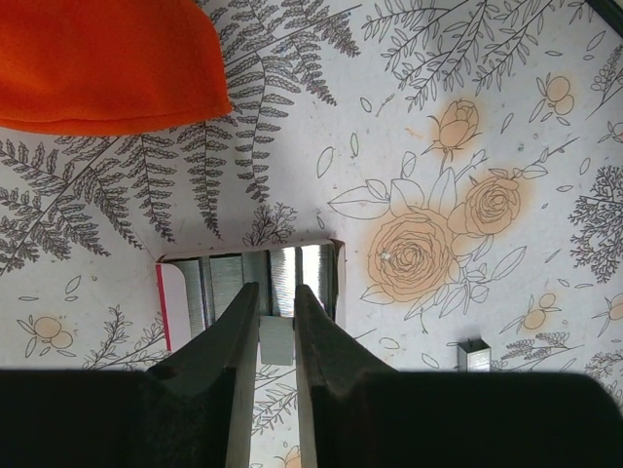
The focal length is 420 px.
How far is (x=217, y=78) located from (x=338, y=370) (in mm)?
102

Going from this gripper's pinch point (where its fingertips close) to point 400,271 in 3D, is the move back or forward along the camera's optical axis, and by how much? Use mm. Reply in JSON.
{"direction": "forward", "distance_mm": 38}

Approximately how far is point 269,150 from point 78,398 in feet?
0.441

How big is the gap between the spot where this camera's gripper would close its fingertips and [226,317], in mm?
43

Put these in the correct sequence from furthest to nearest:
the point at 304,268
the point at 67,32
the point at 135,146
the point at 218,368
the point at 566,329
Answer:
the point at 566,329 > the point at 304,268 > the point at 135,146 > the point at 67,32 > the point at 218,368

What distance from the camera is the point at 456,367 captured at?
0.687 feet

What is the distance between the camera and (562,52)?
171 mm

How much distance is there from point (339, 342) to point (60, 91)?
115mm

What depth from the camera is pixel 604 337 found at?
0.224 m

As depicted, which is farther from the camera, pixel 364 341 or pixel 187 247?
pixel 364 341

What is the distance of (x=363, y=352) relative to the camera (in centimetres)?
8.6

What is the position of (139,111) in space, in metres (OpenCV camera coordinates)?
(-0.057, -0.040, 0.135)

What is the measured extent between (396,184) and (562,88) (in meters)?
0.078

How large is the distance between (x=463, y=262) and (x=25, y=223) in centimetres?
18.0

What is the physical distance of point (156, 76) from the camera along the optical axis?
0.425 ft

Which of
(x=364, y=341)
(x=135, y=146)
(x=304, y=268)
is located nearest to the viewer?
(x=135, y=146)

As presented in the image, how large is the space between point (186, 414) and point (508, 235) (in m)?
0.180

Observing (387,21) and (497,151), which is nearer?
(387,21)

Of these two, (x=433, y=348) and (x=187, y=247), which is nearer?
(x=187, y=247)

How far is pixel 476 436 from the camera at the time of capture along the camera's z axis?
31 millimetres

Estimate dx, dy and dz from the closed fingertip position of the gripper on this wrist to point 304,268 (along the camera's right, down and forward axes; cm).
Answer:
(0.9, -0.6, 1.9)

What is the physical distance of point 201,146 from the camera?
0.152 meters

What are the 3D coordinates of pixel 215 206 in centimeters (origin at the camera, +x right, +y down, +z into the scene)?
(-3.7, -1.1, 16.0)

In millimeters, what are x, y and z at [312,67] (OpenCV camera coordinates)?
(0, -60, 152)

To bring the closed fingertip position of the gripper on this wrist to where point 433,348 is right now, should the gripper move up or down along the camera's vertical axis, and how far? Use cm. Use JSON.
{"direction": "down", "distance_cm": 3.4}

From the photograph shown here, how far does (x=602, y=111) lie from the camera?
0.183 meters

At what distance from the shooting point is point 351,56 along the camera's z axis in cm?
15.4
